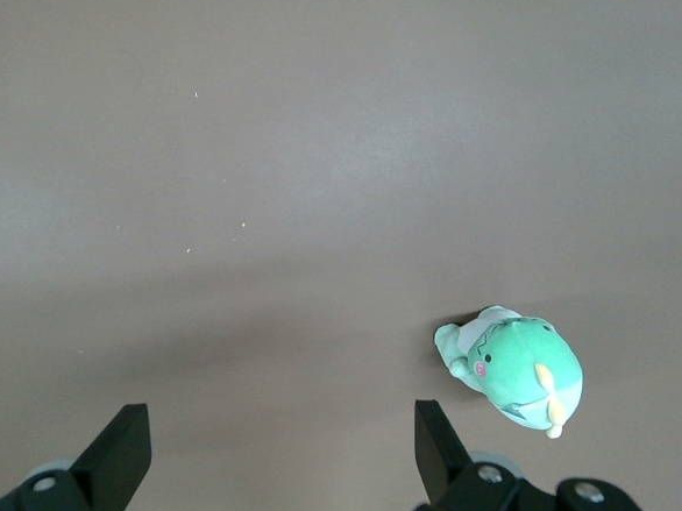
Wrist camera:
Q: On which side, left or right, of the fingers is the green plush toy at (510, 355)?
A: Right
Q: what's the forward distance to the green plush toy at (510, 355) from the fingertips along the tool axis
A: About 10 inches
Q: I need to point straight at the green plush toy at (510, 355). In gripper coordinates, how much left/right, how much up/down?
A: Right by 8 inches; down by 3 inches
